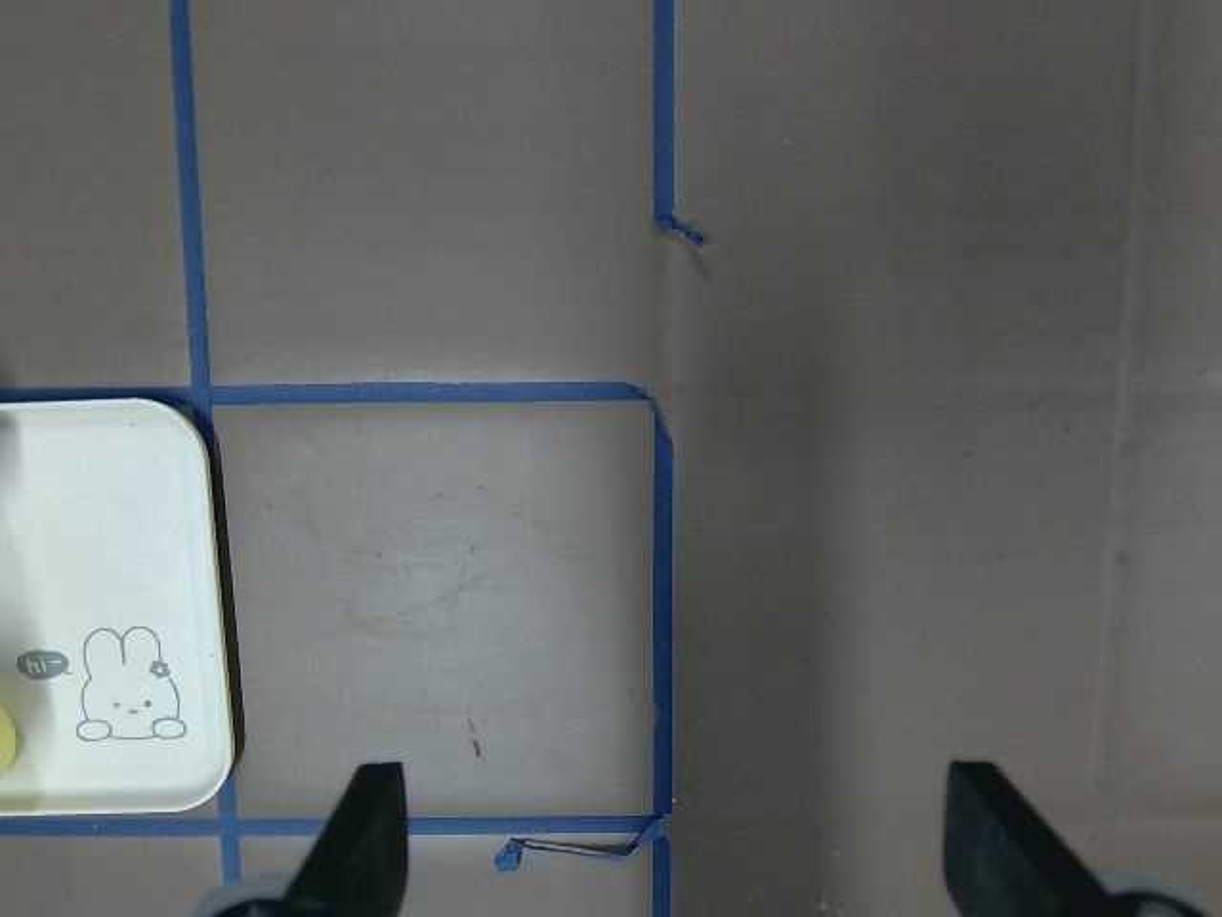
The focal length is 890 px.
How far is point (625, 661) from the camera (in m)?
0.480
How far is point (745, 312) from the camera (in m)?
0.456
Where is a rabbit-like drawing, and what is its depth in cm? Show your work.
Pixel: (128, 696)
Endpoints: (129, 629), (131, 738)
Size in pixels = sqrt((131 - 129)^2 + (738 - 629)^2) = 109 px
Real size ≈ 6.1 cm
Distance from the camera = focal length * real size / size in pixels = 890 * 6.1 / 109 = 49.8 cm
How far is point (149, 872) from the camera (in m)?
0.494
